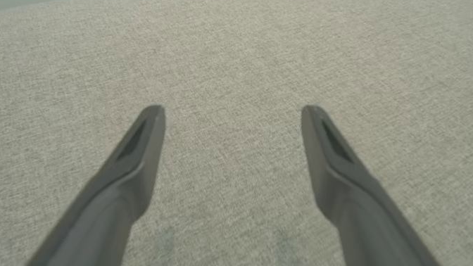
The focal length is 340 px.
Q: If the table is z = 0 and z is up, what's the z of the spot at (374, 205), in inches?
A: 3
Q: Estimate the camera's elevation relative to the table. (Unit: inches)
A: 5
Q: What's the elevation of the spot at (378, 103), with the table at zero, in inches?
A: 0
